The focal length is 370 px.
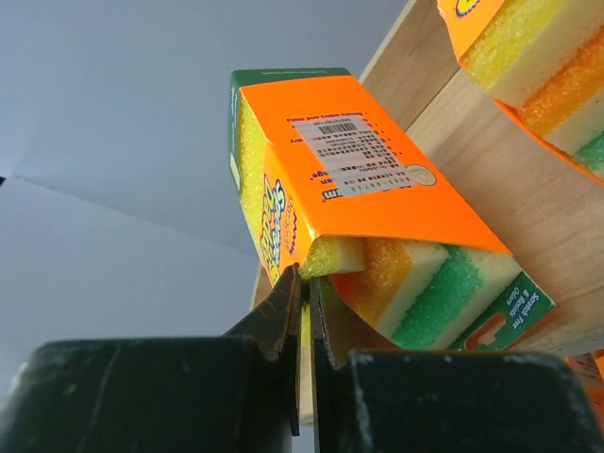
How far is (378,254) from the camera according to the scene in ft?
0.428

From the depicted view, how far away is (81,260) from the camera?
66.8 centimetres

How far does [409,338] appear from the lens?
5.65 inches

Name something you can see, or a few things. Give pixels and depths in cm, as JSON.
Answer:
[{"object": "sponge pack", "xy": [363, 202], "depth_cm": 13.0}, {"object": "sticker", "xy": [354, 156], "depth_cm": 14.7}]

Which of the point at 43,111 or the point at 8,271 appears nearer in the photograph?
the point at 43,111

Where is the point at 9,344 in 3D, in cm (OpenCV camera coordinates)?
(-46.8, 17.6, 57.3)

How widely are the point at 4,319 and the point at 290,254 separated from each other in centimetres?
66.4

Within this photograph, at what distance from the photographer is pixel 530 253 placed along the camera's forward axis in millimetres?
151

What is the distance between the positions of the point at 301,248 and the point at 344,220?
0.019 meters

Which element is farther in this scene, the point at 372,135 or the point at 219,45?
the point at 219,45

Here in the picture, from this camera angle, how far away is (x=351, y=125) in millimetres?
160

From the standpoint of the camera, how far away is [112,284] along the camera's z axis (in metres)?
0.670

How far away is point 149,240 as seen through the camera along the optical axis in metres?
0.733

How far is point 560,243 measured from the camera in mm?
139

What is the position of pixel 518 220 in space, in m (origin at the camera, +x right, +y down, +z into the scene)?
(0.091, -0.005, 0.161)

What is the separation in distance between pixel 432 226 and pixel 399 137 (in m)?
0.051

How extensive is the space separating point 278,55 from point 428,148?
1.037 ft

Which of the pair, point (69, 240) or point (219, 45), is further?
point (69, 240)
